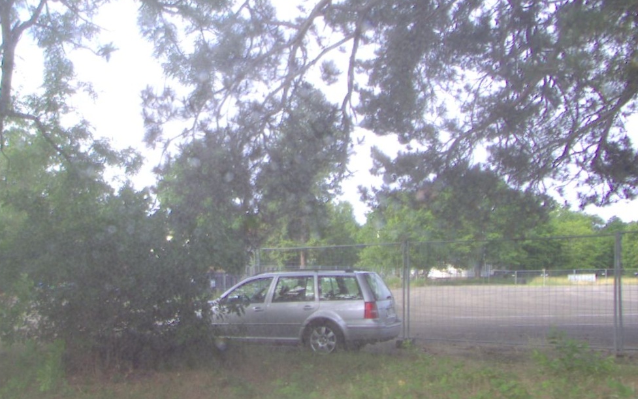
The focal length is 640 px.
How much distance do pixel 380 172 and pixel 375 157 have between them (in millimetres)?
716

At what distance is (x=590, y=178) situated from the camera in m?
13.1

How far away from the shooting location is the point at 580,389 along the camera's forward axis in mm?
6808

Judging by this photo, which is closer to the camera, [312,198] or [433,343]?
[312,198]

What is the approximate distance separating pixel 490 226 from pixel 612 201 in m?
2.46

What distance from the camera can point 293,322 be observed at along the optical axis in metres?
10.8

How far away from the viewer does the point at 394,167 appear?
14.7 m

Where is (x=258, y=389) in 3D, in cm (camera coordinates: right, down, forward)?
(-64, 195, 673)

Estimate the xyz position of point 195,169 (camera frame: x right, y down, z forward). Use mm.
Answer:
(-1651, -400, 8555)

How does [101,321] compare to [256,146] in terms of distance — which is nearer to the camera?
[101,321]

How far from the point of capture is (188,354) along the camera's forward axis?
26.5ft

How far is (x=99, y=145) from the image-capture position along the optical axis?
926 centimetres

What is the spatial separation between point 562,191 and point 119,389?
8.59 m

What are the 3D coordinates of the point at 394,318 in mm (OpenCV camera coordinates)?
(1267, 1968, 11266)

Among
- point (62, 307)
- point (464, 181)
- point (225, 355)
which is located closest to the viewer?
point (62, 307)

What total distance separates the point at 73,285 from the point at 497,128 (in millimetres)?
8421

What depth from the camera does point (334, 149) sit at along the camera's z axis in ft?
30.9

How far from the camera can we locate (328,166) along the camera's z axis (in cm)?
871

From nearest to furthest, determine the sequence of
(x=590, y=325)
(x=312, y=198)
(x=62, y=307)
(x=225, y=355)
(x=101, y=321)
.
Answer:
1. (x=62, y=307)
2. (x=101, y=321)
3. (x=225, y=355)
4. (x=312, y=198)
5. (x=590, y=325)

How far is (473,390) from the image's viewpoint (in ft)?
22.5

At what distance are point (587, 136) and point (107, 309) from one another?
8.36m

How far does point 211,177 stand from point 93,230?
1981mm

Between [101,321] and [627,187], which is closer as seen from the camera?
[101,321]
